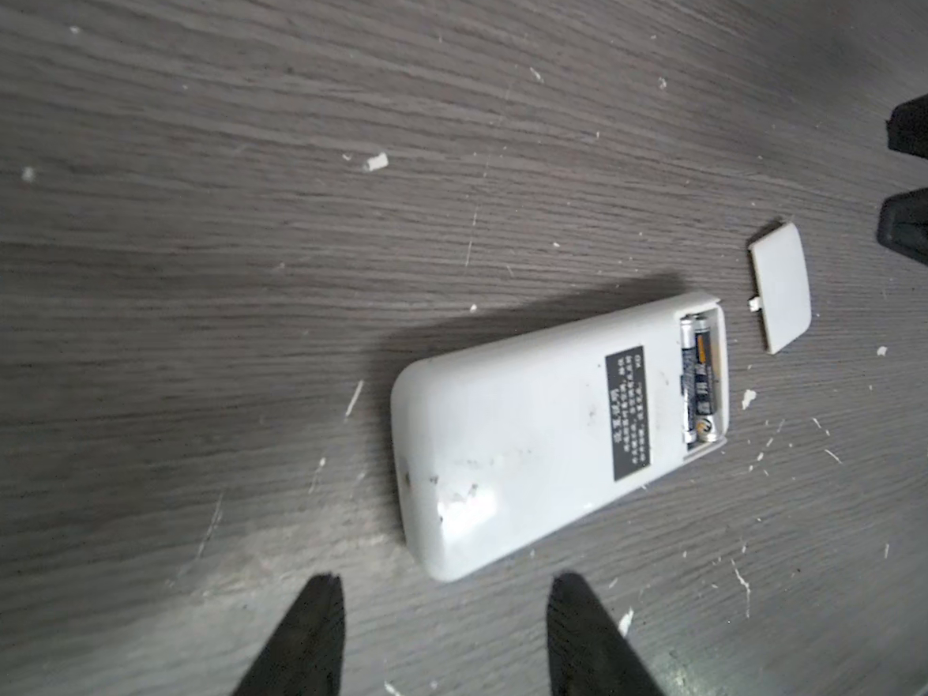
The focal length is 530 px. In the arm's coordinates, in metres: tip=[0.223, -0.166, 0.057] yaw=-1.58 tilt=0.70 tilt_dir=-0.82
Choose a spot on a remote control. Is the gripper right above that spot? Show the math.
Remote control: pixel (535, 445)
Where the gripper would land: (333, 520)
Error right in the image: about 0.051 m
Error up in the image: about 0.014 m
Image right, in the arm's axes = (cos(yaw), sin(yaw)) = (cos(-1.58), sin(-1.58)) = (-0.009, -1.000)
Image up, in the arm's axes = (-sin(yaw), cos(yaw)) = (1.000, -0.009)
Move = error right * image right + error up * image up = 0.051 * (-0.009, -1.000) + 0.014 * (1.000, -0.009) = (0.014, -0.051) m
New position = tip + move = (0.223, -0.166) + (0.014, -0.051) = (0.237, -0.217) m
Distance to move = sqrt(0.014^2 + (-0.051)^2) = 0.053 m
Lined up (within 0.02 m)? 0.053 >= 0.02, so no
